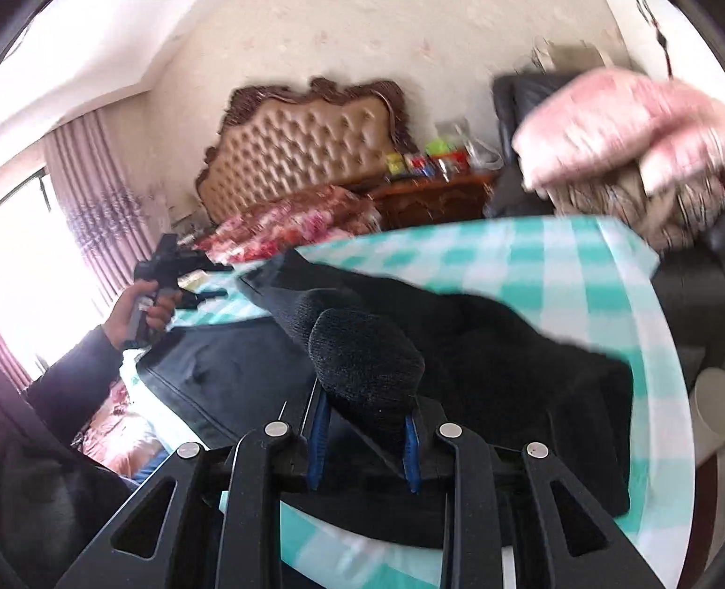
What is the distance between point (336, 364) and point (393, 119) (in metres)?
1.562

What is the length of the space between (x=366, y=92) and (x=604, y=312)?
60.52 inches

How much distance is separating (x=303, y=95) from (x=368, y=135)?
0.511m

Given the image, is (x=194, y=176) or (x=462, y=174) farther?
(x=194, y=176)

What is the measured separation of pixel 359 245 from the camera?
0.668 metres

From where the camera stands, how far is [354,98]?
1327mm

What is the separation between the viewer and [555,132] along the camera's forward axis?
0.500 metres

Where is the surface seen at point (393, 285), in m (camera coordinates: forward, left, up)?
(0.380, -0.041, 0.012)

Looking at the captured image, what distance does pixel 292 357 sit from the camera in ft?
1.178

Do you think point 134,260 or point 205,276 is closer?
point 205,276

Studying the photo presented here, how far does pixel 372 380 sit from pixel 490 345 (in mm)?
188

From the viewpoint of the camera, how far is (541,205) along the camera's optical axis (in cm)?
59.0

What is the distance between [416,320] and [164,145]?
11.058 feet

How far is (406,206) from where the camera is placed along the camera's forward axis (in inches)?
47.18

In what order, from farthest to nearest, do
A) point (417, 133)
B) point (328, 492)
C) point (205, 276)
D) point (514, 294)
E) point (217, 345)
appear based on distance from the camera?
point (417, 133) > point (205, 276) > point (217, 345) > point (514, 294) > point (328, 492)

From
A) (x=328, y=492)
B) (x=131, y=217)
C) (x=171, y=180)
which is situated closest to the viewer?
(x=328, y=492)

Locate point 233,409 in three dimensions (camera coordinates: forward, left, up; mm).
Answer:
(310, 159, -140)

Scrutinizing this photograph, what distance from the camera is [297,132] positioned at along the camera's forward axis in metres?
1.605

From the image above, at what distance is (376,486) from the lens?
179mm

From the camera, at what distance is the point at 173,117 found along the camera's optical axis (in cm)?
198.6

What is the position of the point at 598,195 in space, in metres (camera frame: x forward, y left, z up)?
(0.494, -0.571, 0.245)

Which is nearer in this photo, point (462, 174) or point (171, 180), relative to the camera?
point (462, 174)

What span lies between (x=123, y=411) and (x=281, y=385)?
0.743 meters
